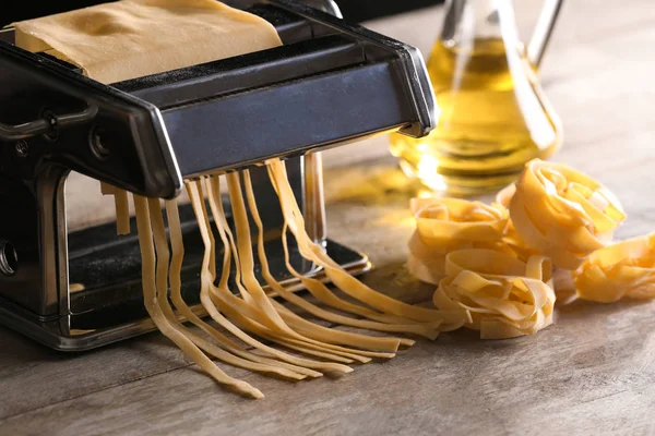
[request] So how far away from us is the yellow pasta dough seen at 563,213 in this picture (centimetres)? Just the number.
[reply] 98.4
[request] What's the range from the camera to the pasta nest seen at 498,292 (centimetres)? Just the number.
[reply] 97.0
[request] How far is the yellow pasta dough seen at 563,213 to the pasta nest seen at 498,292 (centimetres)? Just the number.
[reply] 5.6
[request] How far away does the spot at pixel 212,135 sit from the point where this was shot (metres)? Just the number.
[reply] 0.886
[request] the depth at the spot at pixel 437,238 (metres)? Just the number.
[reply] 1.007
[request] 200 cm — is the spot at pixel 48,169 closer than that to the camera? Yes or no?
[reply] Yes
